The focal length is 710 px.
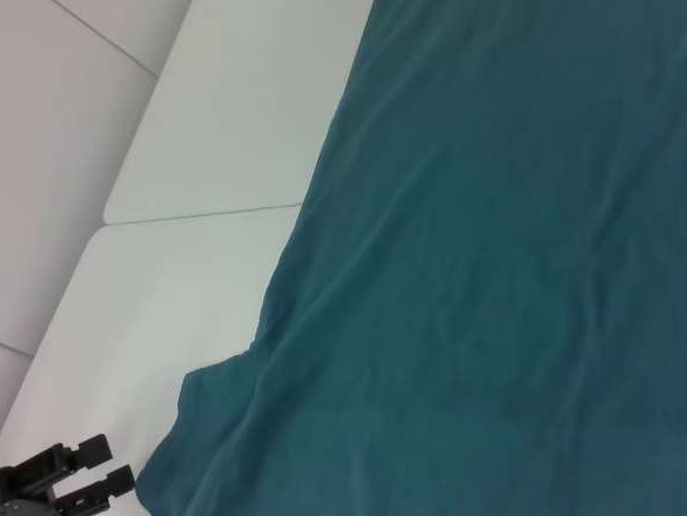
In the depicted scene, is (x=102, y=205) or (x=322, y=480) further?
(x=102, y=205)

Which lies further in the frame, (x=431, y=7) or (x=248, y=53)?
(x=248, y=53)

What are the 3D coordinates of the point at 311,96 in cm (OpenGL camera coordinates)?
(-2.9, 14.8, -65.8)

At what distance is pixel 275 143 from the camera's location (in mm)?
663

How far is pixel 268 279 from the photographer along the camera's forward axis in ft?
1.889

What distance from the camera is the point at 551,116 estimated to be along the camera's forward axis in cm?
45.4

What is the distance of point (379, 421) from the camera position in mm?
434

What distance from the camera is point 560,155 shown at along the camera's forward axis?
0.436 metres

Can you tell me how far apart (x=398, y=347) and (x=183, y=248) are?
31.2 centimetres

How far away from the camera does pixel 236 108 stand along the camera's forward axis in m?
0.747

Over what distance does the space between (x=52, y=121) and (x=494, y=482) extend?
0.690 metres

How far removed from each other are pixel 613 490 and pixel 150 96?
2.562 ft

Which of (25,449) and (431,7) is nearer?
(431,7)

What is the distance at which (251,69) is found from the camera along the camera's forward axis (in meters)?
0.761

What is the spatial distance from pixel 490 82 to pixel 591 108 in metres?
0.090

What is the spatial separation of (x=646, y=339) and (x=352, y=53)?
0.394m

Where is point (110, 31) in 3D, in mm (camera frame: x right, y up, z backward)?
(-287, 280, -888)

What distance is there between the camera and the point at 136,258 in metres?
0.745

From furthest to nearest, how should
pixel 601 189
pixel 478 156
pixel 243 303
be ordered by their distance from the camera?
pixel 243 303
pixel 478 156
pixel 601 189

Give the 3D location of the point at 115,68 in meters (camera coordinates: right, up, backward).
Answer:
(-0.284, 0.236, -0.895)

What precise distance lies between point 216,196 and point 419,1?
25.8cm

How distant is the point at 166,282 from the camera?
2.240 ft

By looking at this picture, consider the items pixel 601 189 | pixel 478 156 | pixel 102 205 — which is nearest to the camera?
pixel 601 189
